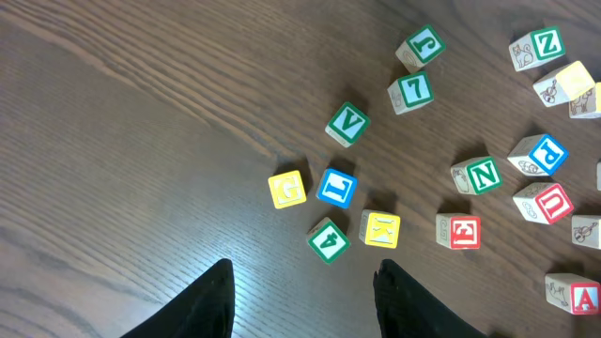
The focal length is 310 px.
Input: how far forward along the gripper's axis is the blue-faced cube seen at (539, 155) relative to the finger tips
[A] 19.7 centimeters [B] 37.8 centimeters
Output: A
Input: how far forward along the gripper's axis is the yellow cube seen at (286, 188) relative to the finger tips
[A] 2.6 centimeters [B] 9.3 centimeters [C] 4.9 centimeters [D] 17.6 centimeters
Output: D
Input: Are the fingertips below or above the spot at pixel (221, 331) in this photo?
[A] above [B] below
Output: A
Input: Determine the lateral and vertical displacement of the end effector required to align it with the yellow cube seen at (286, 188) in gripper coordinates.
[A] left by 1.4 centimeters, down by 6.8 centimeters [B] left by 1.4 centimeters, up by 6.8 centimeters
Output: A
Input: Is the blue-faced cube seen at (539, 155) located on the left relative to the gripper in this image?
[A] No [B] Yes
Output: A
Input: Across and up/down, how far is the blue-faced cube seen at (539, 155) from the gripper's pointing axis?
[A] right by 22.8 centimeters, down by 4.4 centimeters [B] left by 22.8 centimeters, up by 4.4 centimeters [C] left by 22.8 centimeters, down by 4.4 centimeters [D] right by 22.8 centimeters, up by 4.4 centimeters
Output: A
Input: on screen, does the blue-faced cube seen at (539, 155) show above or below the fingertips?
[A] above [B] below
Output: A
